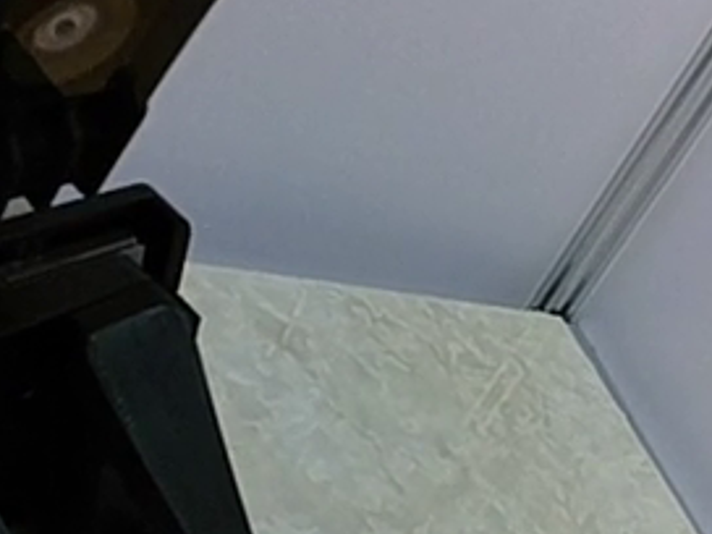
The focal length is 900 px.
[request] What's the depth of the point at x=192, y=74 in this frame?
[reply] Roughly 60.7cm.
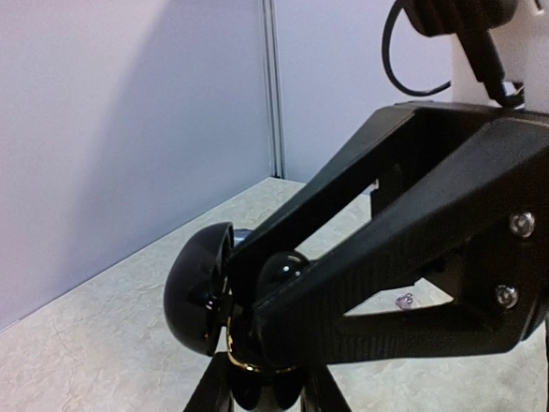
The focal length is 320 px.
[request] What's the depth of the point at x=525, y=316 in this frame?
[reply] Roughly 6.6cm.
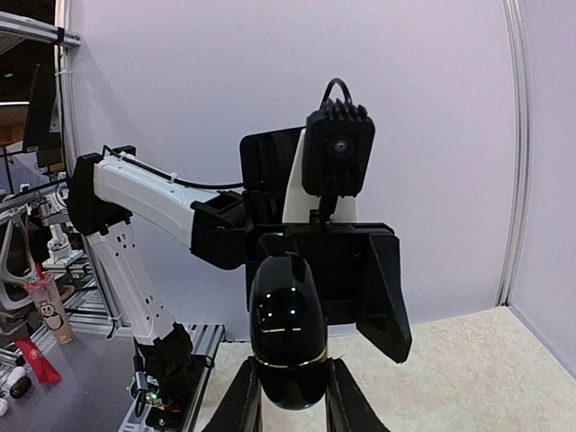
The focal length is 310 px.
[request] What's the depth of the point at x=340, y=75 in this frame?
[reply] Roughly 53.4cm.
